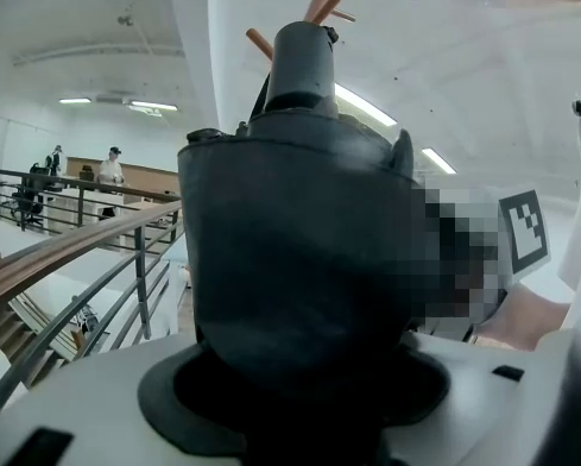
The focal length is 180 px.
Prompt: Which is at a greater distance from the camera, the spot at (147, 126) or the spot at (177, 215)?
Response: the spot at (147, 126)

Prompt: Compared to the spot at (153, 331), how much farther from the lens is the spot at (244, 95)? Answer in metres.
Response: 2.23 metres

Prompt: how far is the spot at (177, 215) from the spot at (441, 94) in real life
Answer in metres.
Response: 4.52 metres

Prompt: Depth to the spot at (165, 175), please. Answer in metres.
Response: 4.70 metres

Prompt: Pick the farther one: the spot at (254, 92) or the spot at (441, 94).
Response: the spot at (254, 92)

